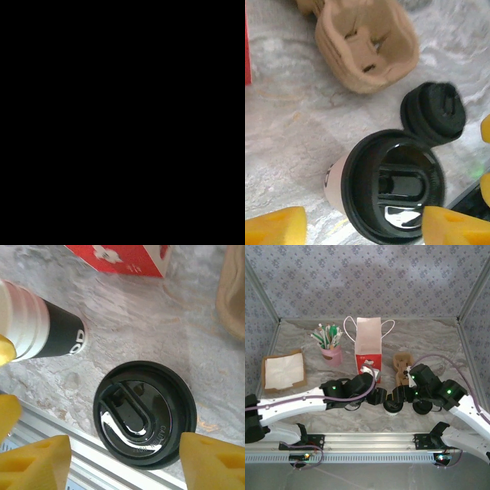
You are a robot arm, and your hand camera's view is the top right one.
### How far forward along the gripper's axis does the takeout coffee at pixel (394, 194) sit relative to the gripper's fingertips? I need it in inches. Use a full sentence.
The forward offset of the takeout coffee at pixel (394, 194) from the gripper's fingertips along the gripper's axis is 2.3 inches.

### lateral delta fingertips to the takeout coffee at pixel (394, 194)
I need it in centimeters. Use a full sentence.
Taken left-right from the claw, the takeout coffee at pixel (394, 194) is located 2.1 centimeters right.

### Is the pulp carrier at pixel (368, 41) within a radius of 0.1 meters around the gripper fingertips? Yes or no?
no

